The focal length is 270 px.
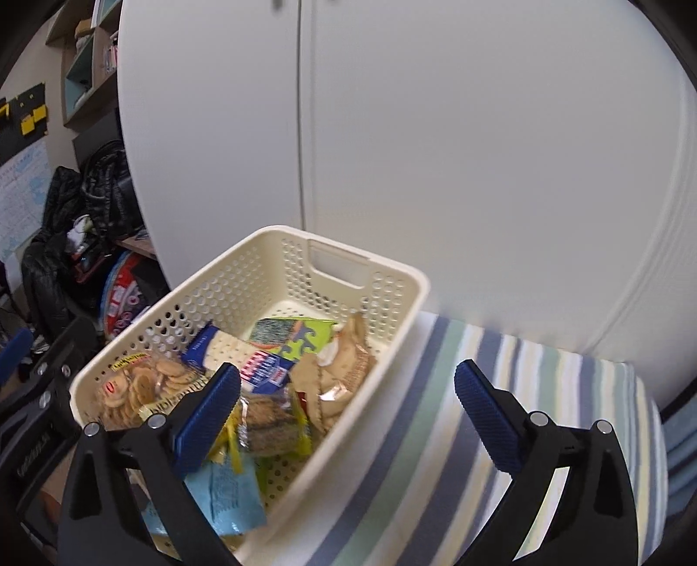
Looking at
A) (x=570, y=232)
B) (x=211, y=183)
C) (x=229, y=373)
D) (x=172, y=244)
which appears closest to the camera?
(x=229, y=373)

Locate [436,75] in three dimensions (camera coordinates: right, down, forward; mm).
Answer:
(76, -179, 167)

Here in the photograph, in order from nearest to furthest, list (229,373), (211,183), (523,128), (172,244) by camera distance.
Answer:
(229,373) < (523,128) < (211,183) < (172,244)

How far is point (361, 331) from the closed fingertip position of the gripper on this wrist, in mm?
93

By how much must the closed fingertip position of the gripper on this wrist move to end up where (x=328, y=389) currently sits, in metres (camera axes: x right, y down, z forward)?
(-0.014, 0.034, 0.044)

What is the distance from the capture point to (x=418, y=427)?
218mm

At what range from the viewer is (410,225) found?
0.27 metres

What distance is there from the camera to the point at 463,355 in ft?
0.91

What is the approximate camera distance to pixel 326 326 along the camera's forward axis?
0.25 metres

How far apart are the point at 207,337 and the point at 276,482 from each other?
0.14 m

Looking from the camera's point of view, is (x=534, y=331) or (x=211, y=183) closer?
(x=534, y=331)

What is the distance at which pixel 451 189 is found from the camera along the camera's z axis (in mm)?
229

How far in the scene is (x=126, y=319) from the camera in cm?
71.1

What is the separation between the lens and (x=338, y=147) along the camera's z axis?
24.5cm

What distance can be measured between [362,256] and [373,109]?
0.462ft

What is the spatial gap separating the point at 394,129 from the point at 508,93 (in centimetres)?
11.3

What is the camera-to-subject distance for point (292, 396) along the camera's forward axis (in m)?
0.17

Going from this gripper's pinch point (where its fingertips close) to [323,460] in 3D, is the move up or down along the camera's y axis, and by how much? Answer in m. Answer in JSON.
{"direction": "down", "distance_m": 0.048}

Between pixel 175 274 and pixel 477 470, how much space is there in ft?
2.19

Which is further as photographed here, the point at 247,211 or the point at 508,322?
the point at 247,211

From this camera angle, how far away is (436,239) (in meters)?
0.27

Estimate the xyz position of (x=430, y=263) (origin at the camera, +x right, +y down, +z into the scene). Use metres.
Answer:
(0.091, -0.025, 0.287)

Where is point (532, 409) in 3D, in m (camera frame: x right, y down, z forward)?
(0.202, 0.135, 0.219)

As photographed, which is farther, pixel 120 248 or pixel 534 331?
pixel 120 248

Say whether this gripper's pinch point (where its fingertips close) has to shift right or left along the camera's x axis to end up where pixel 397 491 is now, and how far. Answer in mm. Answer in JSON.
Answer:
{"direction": "right", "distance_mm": 40}

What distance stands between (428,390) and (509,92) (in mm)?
290

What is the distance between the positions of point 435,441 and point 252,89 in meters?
0.41
